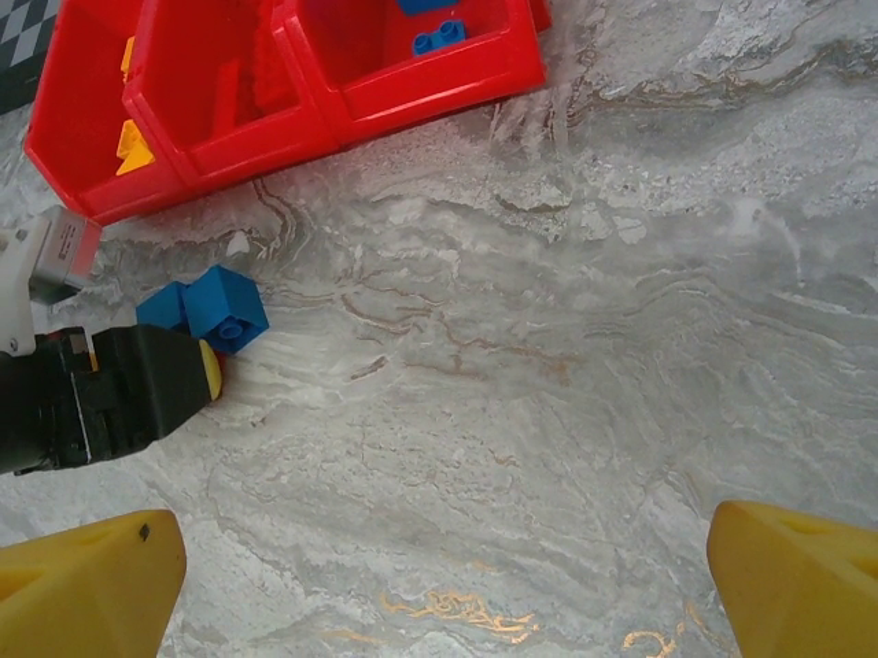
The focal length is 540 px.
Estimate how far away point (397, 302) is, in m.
0.292
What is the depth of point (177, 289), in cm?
33.3
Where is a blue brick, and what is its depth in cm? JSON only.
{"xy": [224, 305], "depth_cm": 30.8}
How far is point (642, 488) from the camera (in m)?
0.214
